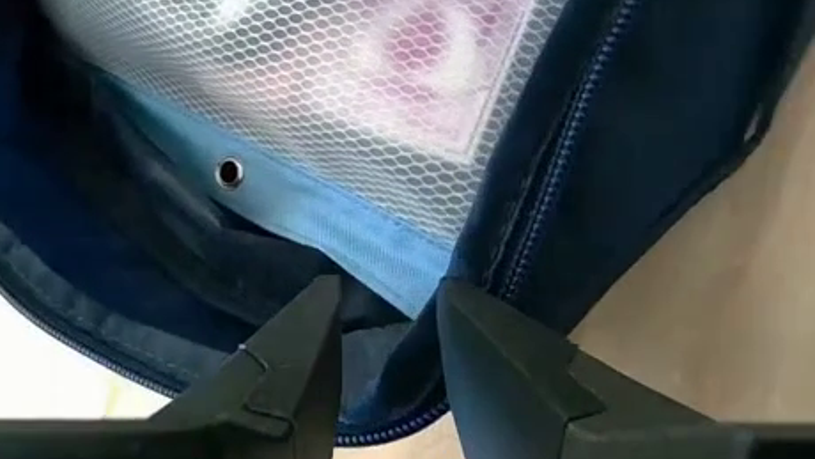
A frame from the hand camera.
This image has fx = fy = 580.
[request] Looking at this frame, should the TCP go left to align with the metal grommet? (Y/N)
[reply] Y
